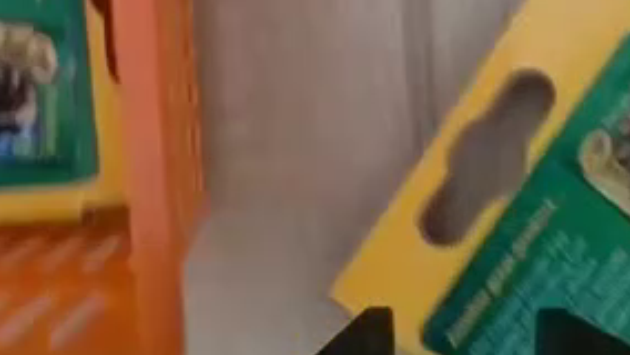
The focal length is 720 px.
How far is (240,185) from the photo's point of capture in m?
0.132

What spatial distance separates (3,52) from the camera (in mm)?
107

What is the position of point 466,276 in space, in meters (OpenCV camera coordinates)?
(0.025, 0.016, 0.117)

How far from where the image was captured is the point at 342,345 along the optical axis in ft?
0.297

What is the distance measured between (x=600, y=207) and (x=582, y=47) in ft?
0.084

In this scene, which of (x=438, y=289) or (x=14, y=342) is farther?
(x=438, y=289)

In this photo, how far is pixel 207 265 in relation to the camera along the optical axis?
0.135 meters

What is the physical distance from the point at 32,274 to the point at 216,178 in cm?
3.9

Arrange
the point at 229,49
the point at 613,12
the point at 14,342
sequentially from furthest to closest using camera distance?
1. the point at 229,49
2. the point at 613,12
3. the point at 14,342

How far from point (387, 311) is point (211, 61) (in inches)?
2.19

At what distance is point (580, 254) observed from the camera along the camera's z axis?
113 millimetres

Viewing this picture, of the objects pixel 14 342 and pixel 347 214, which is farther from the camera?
pixel 347 214

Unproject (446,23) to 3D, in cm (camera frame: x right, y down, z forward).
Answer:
(2.3, -2.7, 12.3)

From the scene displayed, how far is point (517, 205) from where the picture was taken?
11.4cm

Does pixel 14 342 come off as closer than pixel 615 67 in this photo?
Yes

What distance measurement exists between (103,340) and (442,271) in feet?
0.185

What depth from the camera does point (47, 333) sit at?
0.285 feet

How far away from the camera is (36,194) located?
0.363ft

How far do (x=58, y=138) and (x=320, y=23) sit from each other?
0.047m

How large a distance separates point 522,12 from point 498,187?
0.093ft

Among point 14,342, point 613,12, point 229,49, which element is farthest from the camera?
point 229,49

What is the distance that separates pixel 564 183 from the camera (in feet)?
0.368

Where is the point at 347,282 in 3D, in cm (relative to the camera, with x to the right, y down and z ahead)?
(0.6, 1.8, 12.2)
